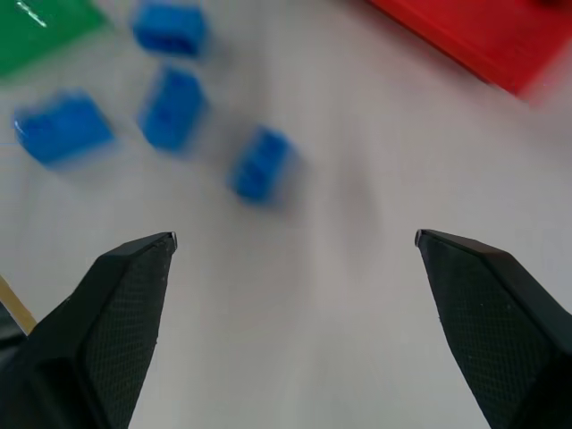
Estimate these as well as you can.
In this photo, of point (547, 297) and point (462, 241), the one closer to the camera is point (547, 297).
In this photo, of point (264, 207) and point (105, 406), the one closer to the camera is point (105, 406).
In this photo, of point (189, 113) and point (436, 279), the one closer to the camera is point (436, 279).
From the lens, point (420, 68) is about 186 millimeters away.
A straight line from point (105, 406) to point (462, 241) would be 83 millimeters long.
